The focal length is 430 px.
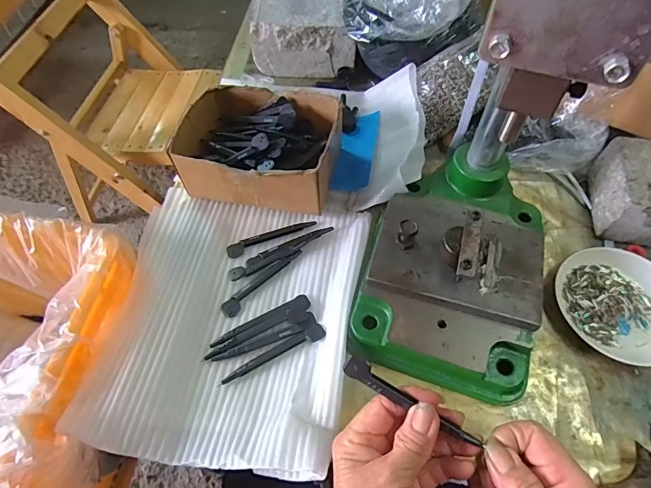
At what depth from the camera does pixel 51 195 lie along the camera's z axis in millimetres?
1164

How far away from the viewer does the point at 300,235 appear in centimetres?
46.2

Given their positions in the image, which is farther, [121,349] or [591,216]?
[591,216]

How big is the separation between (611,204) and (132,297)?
1.617 feet

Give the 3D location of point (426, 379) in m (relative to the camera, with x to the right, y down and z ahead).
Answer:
(0.088, 0.118, 0.377)

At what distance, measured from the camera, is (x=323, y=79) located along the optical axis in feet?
2.025

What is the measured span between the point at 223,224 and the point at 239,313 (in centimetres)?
11.0

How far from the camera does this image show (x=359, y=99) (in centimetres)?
57.4

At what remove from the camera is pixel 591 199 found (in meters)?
0.486

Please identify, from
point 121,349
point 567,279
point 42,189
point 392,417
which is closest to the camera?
point 392,417

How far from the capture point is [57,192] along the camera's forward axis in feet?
3.834

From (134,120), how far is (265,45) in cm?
49.4

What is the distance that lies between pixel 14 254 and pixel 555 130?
1.998 ft

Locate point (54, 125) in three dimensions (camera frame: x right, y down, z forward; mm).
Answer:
(-500, -219, 799)

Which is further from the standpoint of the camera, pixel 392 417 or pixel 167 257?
pixel 167 257

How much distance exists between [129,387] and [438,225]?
30.9cm

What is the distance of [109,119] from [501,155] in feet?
2.750

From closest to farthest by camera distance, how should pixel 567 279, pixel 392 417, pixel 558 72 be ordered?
pixel 558 72, pixel 392 417, pixel 567 279

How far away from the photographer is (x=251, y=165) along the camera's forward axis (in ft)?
1.503

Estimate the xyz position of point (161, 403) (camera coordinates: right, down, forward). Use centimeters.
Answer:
(-13.5, 13.2, 35.7)

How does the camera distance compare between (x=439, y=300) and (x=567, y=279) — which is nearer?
(x=439, y=300)

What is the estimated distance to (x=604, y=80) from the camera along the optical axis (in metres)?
0.215

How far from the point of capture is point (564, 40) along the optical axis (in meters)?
0.210
